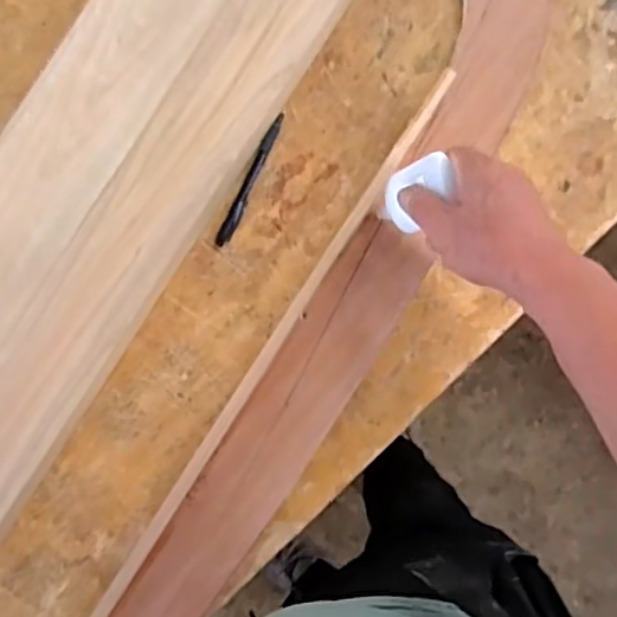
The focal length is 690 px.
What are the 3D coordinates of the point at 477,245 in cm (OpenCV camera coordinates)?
(10.8, -4.1, 47.3)

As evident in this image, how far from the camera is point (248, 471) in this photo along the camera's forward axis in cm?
58.0

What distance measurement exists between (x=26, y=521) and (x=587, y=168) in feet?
1.92

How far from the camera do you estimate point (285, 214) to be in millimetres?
626

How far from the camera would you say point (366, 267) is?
60.1 centimetres

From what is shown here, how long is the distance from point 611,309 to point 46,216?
16.53 inches

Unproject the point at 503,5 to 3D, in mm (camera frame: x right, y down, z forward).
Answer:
(167, -267, 636)

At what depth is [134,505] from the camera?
589mm

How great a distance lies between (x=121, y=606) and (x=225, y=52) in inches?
19.16

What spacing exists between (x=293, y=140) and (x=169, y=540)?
0.37m

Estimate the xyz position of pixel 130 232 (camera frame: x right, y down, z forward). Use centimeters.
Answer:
(-15.2, -6.4, 56.8)

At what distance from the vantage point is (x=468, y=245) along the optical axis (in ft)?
1.56

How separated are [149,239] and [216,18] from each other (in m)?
0.20

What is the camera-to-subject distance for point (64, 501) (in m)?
0.59

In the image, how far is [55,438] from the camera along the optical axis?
55.6 centimetres

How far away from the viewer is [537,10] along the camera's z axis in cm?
64.2

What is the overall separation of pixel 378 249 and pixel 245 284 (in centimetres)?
11.9

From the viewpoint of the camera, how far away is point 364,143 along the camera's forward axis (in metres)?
0.64
